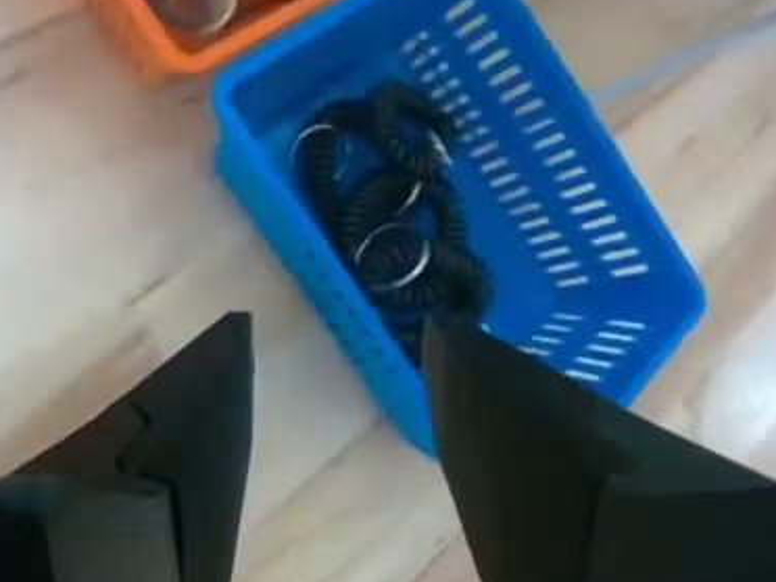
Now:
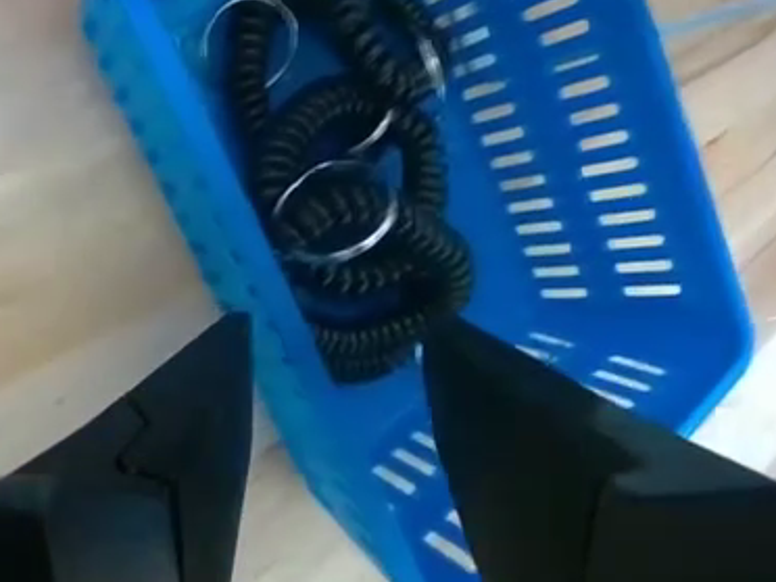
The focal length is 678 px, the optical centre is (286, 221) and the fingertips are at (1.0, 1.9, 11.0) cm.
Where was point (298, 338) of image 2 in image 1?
[383, 339]
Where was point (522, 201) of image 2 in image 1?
[527, 220]
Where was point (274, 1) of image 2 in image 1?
[331, 126]
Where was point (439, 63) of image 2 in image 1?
[442, 145]
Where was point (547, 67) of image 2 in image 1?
[521, 130]
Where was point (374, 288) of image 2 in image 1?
[428, 300]
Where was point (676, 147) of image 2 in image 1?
[618, 172]
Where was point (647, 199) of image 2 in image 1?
[609, 208]
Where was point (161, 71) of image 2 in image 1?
[271, 190]
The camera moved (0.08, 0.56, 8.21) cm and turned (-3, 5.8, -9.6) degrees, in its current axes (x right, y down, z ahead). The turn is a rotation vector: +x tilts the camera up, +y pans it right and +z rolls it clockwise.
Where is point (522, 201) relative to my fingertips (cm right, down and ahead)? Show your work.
Match in image 1: (527, 220)
Lens distortion: small
Without the rotation = (527, 220) rotated by (3, -5.8, 9.6) degrees = (452, 219)
Parallax in x = 452 - 522 = -70 px
Pixels from centre = 452 - 286 = 166 px
Depth = (focal length × move right - pixels from centre × move ahead) / parallax = (678 × 0.08 - 166 × 8.21) / (-70) = (54.24 - 1362.86) / (-70) = -1308.62 / (-70) = 18.7 cm
Right of the camera = (x - centre x) × depth / focal length = (522 - 286) × 18.7 / 678 = 6.5 cm
Down from the camera = (y - centre y) × depth / focal length = (201 - 221) × 18.7 / 678 = -0.6 cm
Offset = (right, down, depth) - fingertips = (6.5, -0.6, 18.7) - (1.0, 1.9, 11.0) = (5.5, -2.5, 7.7) cm
Between the fingers? no
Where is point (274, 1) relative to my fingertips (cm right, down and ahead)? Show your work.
Match in image 1: (331, 126)
Lens distortion: small
Without the rotation = (331, 126) rotated by (3, -5.8, 9.6) degrees = (281, 93)
Parallax in y = 93 - 1 = 92 px
Pixels from centre = 93 - 221 = -128 px
Depth = (focal length × move down - pixels from centre × move ahead) / parallax = (678 × 0.56 - (-128) × 8.21) / 92 = (379.68 - (-1050.88)) / 92 = 1430.56 / 92 = 15.5 cm
Right of the camera = (x - centre x) × depth / focal length = (274 - 286) × 15.5 / 678 = -0.3 cm
Down from the camera = (y - centre y) × depth / focal length = (1 - 221) × 15.5 / 678 = -5.0 cm
Offset = (right, down, depth) - fingertips = (-0.3, -5.0, 15.5) - (1.0, 1.9, 11.0) = (-1.3, -6.9, 4.5) cm
Between the fingers? no
